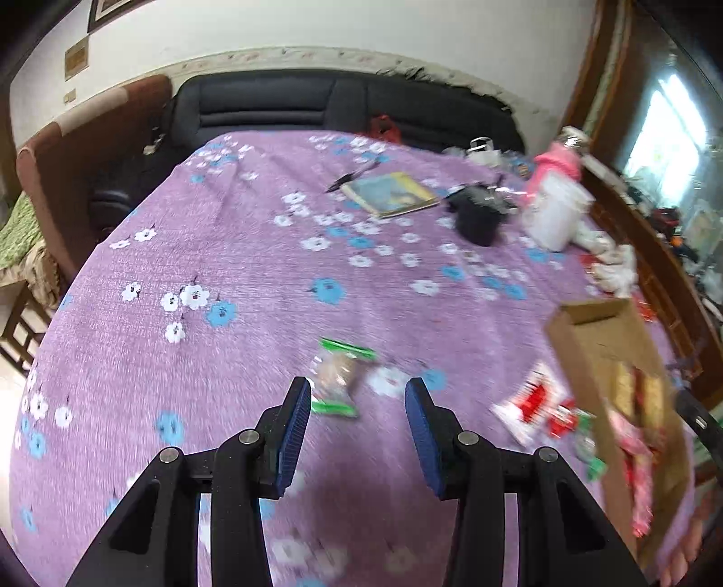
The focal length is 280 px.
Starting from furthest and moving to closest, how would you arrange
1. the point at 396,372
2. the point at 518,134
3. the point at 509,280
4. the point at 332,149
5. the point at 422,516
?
the point at 518,134
the point at 332,149
the point at 509,280
the point at 396,372
the point at 422,516

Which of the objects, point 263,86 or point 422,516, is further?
point 263,86

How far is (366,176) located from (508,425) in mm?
346

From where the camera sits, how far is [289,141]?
16.42 inches

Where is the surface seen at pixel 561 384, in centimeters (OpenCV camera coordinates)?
(18.7, 6.7, 19.8)

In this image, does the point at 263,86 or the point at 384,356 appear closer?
the point at 384,356

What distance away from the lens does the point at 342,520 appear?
0.125 meters

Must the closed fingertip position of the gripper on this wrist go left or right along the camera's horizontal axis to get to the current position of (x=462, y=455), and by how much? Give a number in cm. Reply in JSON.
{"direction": "right", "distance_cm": 3.1}

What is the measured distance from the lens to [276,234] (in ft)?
0.849

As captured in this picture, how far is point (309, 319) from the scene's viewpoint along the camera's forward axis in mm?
204

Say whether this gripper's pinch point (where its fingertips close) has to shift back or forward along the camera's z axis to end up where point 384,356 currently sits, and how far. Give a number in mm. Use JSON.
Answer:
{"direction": "forward", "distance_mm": 65}

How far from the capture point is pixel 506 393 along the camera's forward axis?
189 millimetres

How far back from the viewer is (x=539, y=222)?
32.6 cm

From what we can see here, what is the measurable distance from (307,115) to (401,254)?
1143 millimetres

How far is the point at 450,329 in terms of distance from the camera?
219mm

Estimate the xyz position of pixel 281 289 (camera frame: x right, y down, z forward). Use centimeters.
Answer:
(-6.1, -1.7, 21.6)

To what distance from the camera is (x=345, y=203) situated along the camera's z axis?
314 mm

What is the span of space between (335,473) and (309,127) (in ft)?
4.287

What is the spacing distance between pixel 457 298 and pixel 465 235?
0.110m

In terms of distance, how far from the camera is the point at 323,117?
3.360 ft

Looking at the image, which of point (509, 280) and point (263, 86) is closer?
point (509, 280)

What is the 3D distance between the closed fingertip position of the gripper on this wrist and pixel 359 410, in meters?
0.049

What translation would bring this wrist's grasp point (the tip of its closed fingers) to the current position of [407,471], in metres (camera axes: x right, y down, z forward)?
(0.032, 0.064, 0.019)

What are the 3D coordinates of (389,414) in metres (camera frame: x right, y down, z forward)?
(0.021, 0.067, 0.171)

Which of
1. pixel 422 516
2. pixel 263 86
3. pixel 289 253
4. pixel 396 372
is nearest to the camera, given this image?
pixel 422 516

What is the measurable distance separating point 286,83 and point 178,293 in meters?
1.256

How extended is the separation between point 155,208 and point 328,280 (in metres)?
0.247
